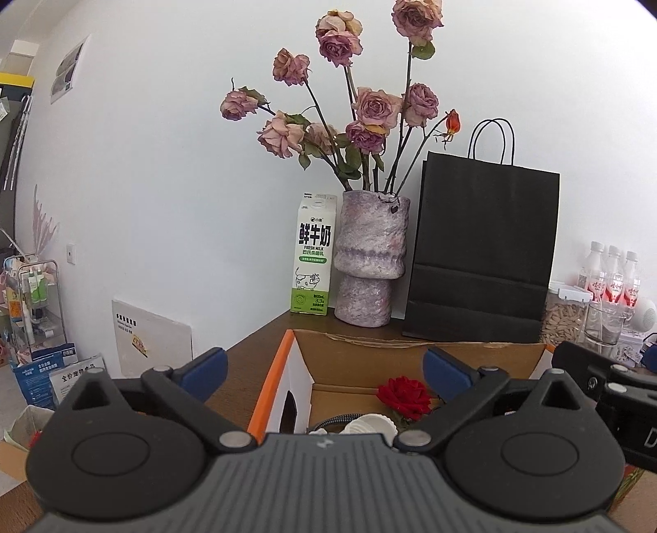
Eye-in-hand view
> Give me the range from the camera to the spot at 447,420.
about 6.5 cm
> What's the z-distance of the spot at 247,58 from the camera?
about 64.9 cm
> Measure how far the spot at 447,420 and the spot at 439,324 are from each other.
about 47.3 cm
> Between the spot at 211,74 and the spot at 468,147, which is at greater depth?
the spot at 211,74
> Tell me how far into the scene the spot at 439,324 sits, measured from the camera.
about 50.5 cm
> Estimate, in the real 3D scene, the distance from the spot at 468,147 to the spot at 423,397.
about 49.0 cm
